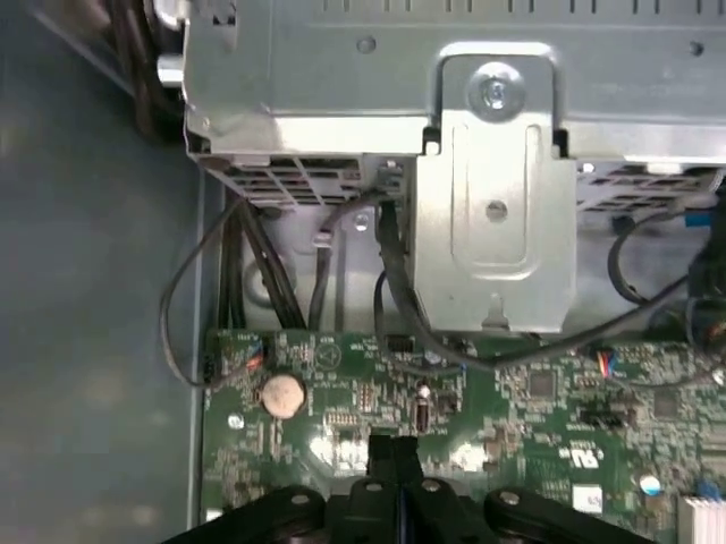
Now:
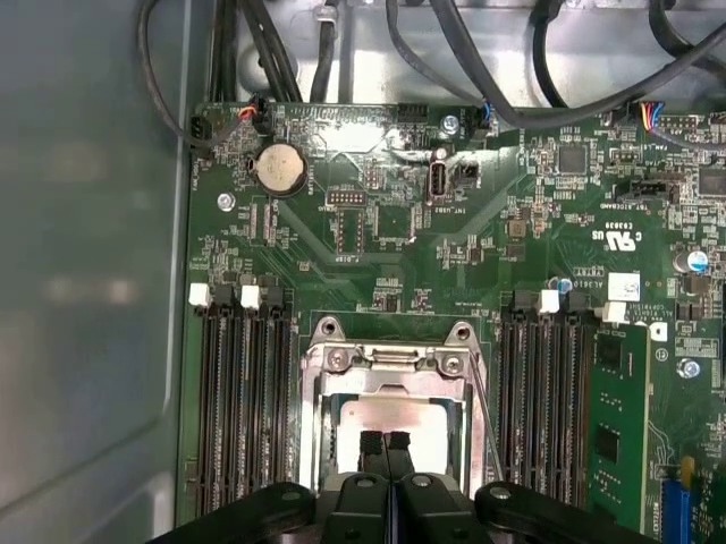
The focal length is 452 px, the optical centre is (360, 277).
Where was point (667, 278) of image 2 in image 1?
[626, 492]
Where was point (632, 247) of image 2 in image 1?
[595, 464]
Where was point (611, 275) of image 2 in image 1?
[576, 489]
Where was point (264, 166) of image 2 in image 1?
[269, 395]
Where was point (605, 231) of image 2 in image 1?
[570, 450]
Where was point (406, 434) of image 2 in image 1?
out of view
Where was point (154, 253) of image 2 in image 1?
[175, 488]
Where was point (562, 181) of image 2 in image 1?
[532, 405]
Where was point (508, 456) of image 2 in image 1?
out of view
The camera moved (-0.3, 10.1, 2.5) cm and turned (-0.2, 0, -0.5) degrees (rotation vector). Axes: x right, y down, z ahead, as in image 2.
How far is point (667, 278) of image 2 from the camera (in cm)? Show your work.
Same point in image 1: (626, 492)
Lens distortion: small
With the camera's turn undone = (626, 492) rotated by (0.2, 0, 0.5) degrees = (624, 492)
Shift in y = 492 - 278 = 214 px
Pixels from centre = 492 - 277 = 215 px
Depth = (focal length * move down - pixels from centre * move ahead) / shift = (452 * 10.1 - 215 * 2.5) / 214 = (4565.2 - 537.5) / 214 = 4027.7 / 214 = 18.8 cm
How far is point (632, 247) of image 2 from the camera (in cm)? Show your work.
Same point in image 1: (595, 464)
Lens distortion: small
With the camera's turn undone = (595, 464) rotated by (0.2, 0, 0.5) degrees = (593, 464)
Shift in y = 464 - 247 = 217 px
Pixels from centre = 464 - 277 = 187 px
Depth = (focal length * move down - pixels from centre * move ahead) / shift = (452 * 10.1 - 187 * 2.5) / 217 = (4565.2 - 467.5) / 217 = 4097.7 / 217 = 18.9 cm
